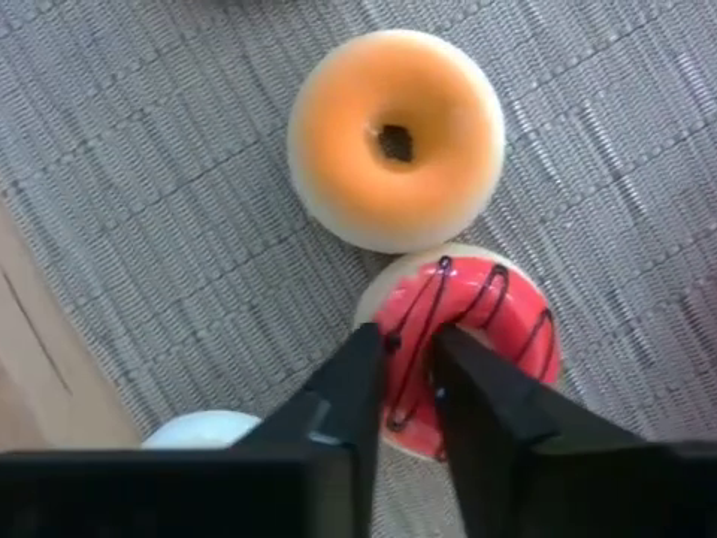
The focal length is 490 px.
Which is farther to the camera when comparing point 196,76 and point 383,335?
point 196,76

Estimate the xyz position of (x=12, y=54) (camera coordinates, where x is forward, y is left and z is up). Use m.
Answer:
(0.116, 0.082, 0.051)

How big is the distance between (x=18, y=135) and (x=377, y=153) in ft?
0.29

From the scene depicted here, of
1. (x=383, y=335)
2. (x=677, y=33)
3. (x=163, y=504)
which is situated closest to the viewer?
(x=163, y=504)

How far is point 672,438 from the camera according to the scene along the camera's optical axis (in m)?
0.12

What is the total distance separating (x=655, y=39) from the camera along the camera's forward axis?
115 mm

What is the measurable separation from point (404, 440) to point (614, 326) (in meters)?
0.06

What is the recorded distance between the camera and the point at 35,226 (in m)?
0.12

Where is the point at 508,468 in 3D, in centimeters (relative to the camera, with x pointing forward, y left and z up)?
(6.2, -1.9, -2.6)

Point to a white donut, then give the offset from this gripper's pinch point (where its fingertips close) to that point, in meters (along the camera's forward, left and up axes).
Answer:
(200, 431), offset (-0.003, 0.047, -0.017)

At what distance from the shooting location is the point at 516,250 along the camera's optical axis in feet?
0.38

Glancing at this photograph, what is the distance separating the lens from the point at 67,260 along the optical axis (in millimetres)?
118

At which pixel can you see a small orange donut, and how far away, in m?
(398, 138), 0.100 m

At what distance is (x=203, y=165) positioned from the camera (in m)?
0.12

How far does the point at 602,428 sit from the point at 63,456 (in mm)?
59

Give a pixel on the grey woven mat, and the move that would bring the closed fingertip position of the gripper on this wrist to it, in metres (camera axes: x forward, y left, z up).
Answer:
(671, 180), offset (0.007, -0.064, 0.040)

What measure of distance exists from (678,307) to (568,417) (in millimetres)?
76

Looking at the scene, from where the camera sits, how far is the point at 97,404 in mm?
119

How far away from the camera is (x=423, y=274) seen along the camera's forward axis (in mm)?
95

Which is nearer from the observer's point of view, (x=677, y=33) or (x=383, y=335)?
(x=383, y=335)
